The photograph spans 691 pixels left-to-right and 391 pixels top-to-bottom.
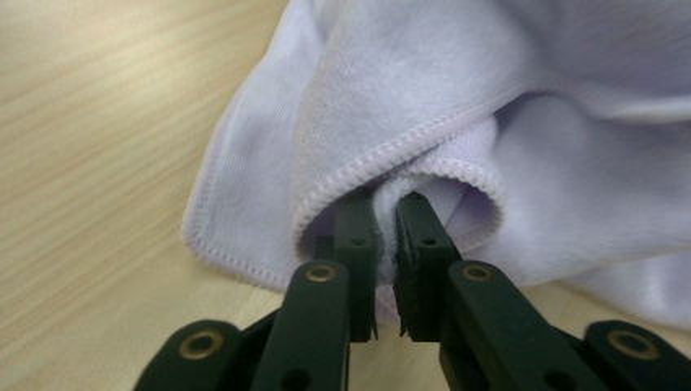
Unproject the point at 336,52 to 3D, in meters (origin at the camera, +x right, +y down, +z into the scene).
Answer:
(-0.003, -0.045, 0.110)

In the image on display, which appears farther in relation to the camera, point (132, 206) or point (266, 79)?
point (266, 79)

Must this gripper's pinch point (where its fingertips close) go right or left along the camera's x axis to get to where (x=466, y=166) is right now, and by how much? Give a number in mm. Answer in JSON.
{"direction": "right", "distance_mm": 24}

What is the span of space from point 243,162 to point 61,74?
11.3 centimetres

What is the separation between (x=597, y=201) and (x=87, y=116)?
0.206m

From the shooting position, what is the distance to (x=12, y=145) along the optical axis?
146 mm

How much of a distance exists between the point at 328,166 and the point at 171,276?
0.076 m

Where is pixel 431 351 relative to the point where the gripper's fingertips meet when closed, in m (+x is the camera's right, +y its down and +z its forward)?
(0.021, 0.049, 0.014)

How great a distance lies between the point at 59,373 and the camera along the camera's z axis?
110 mm

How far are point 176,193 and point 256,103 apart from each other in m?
0.050

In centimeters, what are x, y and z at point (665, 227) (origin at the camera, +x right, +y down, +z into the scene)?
(9.1, 0.9, 10.0)

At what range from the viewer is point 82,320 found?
118 millimetres

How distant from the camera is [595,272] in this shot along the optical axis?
0.139 metres

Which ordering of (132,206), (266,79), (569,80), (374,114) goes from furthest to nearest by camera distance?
(266,79)
(132,206)
(569,80)
(374,114)

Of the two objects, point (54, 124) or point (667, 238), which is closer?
point (667, 238)

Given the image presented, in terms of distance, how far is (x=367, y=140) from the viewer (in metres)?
0.097

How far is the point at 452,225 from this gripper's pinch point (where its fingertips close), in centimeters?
2.7

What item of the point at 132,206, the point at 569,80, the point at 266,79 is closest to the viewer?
the point at 569,80

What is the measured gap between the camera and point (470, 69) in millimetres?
111

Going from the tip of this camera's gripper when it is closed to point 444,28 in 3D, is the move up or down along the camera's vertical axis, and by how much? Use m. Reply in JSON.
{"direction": "up", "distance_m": 0.059}

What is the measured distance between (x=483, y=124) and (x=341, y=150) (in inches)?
1.96

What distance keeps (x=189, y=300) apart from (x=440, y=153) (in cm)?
9.9

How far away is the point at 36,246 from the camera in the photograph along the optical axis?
12.7cm

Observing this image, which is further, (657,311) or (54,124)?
(54,124)

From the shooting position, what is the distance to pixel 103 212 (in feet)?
0.449

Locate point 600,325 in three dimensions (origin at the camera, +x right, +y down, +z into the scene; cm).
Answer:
(4.2, 2.1, 5.8)

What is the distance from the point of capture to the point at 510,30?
11.2cm
